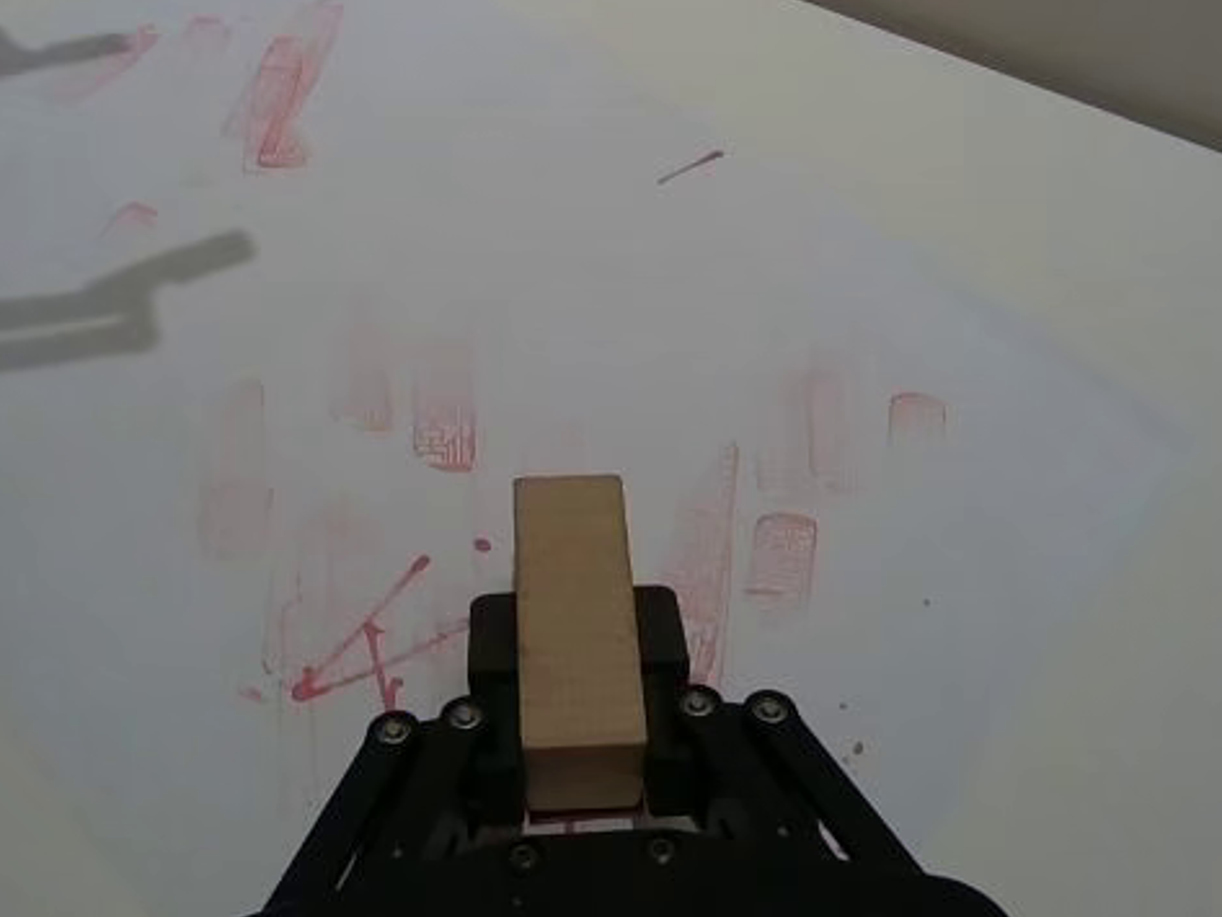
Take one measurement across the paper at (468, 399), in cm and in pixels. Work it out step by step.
Real size ≈ 19.9 cm
Endpoints: (132, 875), (670, 114)
Size in the image = √((670 - 132)² + (875 - 114)²) = 932 px
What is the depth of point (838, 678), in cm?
18.9
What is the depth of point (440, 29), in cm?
26.8
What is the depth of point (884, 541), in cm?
20.3
